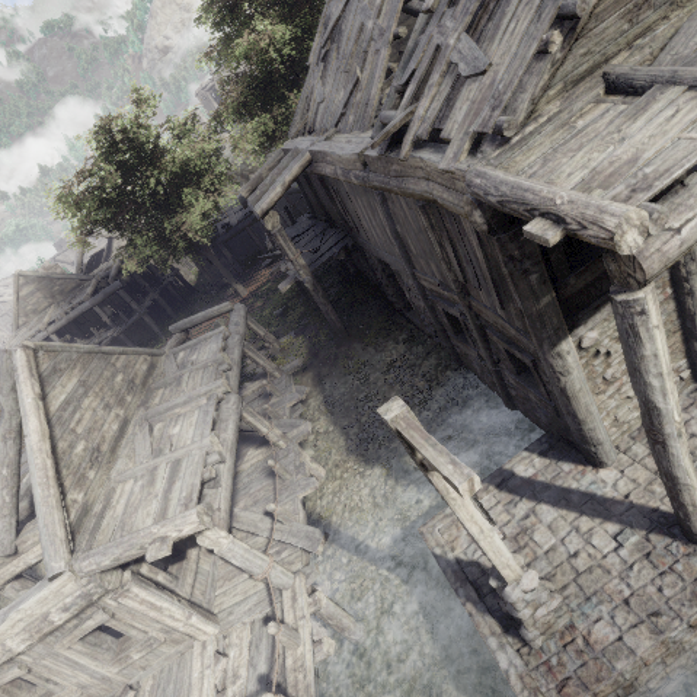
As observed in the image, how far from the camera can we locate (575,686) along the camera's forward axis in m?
6.15

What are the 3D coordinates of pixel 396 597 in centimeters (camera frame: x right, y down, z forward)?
(109, 561, 1020)

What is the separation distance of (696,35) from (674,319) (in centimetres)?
421

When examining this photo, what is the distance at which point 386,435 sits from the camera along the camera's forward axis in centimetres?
1370

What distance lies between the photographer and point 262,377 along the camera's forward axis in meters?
17.5

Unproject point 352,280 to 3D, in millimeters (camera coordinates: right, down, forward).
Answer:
(197, -2776, 19309)

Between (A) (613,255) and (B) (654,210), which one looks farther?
(A) (613,255)

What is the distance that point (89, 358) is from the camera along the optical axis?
12.4 meters

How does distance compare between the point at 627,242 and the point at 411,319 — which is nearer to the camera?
the point at 627,242

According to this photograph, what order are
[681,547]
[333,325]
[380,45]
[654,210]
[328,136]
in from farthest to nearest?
[333,325]
[328,136]
[380,45]
[681,547]
[654,210]

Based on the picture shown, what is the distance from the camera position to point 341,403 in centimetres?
1564

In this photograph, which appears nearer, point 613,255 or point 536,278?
point 613,255

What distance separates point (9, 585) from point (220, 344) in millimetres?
8123

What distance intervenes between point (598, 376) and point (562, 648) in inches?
172

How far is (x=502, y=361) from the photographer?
9.73 meters

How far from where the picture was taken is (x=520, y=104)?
6.09 meters

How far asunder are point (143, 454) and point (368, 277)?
10.4 metres

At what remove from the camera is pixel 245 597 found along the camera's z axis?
384 inches

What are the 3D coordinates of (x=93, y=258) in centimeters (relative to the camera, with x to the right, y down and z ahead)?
(-2425, -851, 4549)

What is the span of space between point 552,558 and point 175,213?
25346mm

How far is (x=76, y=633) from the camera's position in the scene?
8695mm

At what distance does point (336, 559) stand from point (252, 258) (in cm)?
2679

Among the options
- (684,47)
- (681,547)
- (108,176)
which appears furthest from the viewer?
(108,176)
